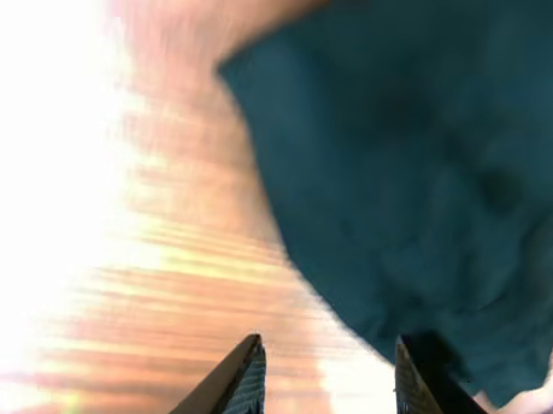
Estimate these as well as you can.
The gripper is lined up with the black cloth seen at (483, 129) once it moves 7.4 centimeters to the right and 2.6 centimeters up.
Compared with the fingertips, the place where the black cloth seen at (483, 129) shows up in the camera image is higher.
